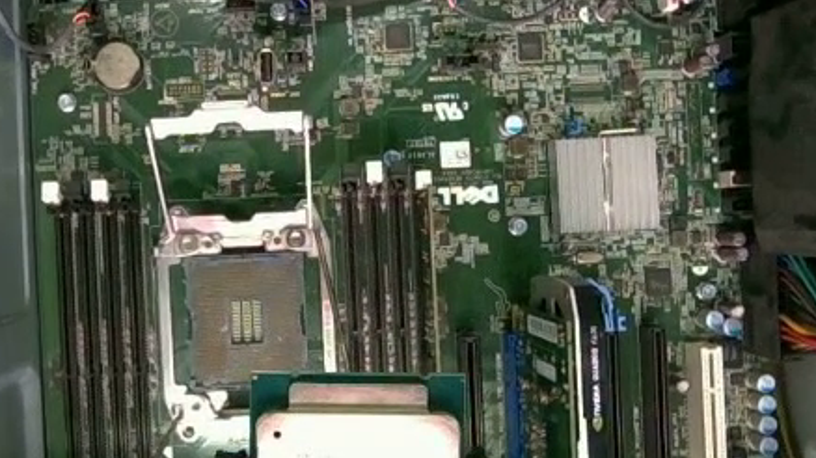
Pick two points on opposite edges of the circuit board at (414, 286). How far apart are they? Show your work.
Physical size ≈ 30.8 cm
Edges: (39, 300), (737, 274)
Size in the image = √((737 - 39)² + (300 - 274)²) = 698 px
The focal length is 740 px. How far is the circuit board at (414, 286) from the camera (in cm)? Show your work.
Depth = focal length × physical size / size in the image = 740 × 30.8 / 698 = 32.7 cm
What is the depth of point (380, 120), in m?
0.324
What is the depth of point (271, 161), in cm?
32.3
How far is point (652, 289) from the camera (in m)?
0.324
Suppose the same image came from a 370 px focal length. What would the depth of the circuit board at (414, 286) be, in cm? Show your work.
Depth = focal length × physical size / size in the image = 370 × 30.8 / 698 = 16.3 cm
